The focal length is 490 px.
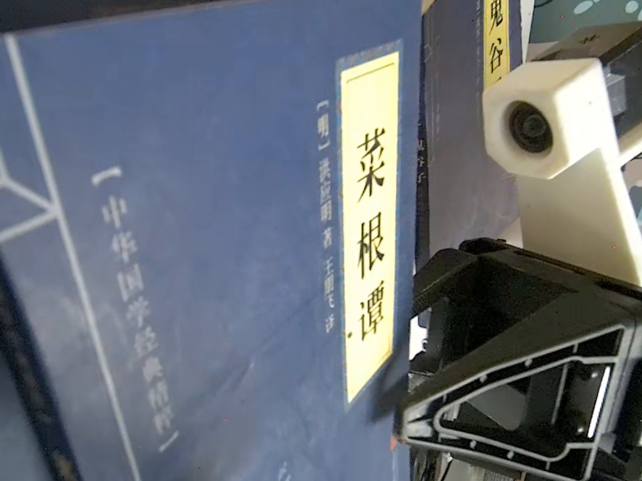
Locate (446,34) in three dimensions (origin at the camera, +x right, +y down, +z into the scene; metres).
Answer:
(0.055, -0.089, 0.259)

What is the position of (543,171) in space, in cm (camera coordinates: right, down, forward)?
(7.7, -2.2, 19.9)

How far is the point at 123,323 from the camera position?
0.07m

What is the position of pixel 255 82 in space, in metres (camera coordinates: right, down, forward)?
(-0.013, -0.026, 0.089)

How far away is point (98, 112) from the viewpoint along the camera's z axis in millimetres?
63

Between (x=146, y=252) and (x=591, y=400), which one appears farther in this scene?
(x=591, y=400)

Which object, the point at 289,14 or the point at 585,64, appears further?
the point at 585,64

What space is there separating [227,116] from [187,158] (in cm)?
1.1

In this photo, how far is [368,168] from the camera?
0.13m

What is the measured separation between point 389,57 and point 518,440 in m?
0.14

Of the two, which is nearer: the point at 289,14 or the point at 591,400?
the point at 289,14

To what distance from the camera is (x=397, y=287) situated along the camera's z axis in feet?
0.52

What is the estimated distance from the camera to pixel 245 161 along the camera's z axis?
0.293 ft

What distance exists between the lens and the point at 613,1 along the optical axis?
58.8 centimetres

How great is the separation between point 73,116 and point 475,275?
0.664ft

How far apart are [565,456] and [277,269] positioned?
0.478 ft

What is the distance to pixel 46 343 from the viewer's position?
0.195 feet

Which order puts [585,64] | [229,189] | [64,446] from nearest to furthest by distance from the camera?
1. [64,446]
2. [229,189]
3. [585,64]

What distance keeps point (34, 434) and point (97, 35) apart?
0.183 ft

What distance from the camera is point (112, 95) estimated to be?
2.53 inches

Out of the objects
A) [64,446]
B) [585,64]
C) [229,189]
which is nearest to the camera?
[64,446]

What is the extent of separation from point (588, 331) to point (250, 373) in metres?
0.13

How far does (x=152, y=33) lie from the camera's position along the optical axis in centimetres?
6.9
